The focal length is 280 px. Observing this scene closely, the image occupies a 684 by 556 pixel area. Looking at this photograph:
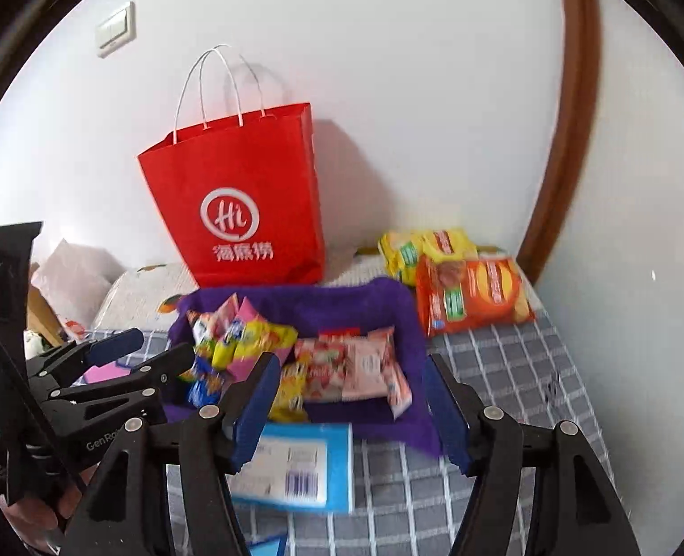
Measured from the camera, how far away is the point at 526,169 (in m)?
0.429

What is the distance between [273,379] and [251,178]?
270mm

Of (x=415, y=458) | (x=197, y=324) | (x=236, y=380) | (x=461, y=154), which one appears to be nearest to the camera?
(x=415, y=458)

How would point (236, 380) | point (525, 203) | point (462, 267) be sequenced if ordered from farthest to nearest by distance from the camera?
point (525, 203) > point (462, 267) > point (236, 380)

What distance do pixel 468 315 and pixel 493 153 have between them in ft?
0.998

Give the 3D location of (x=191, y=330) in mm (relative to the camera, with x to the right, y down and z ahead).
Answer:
(-230, 77, 368)

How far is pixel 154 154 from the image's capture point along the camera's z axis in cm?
26.3

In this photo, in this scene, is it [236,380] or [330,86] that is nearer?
[236,380]

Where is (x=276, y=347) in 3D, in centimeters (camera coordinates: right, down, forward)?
(-8.0, 8.4, 31.9)

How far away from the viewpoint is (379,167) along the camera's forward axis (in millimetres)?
433

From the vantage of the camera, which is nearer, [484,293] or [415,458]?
[415,458]

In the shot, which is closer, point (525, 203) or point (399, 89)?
point (399, 89)

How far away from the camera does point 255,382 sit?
0.091 metres

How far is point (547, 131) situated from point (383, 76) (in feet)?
1.116

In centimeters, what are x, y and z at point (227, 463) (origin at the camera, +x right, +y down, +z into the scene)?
(-3.3, 5.2, 6.0)

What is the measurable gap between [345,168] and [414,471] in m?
0.443

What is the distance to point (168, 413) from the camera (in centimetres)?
26.1

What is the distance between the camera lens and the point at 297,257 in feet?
1.306

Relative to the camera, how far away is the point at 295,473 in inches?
7.96

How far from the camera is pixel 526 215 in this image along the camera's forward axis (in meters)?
0.504

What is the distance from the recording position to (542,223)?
478 millimetres

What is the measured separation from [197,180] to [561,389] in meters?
0.574

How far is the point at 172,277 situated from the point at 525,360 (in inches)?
25.67
